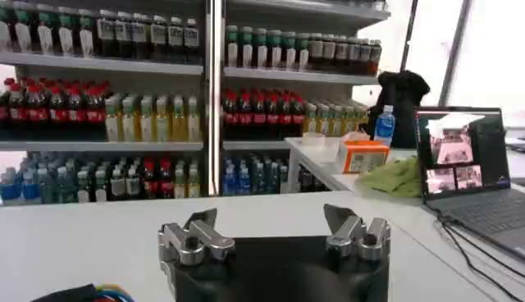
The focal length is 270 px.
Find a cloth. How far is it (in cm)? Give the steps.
Pixel: (394, 178)
Edge pixels: (386, 163), (392, 195)
Apparent size = √((392 − 386)² + (195 − 163)²) = 33 px
Physical size ≈ 9.4 cm
Depth = focal length × physical size / apparent size = 270 × 9.4 / 33 = 76.9 cm
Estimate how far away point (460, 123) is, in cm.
74.3
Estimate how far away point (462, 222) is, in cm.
58.5
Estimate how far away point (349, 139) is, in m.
0.90
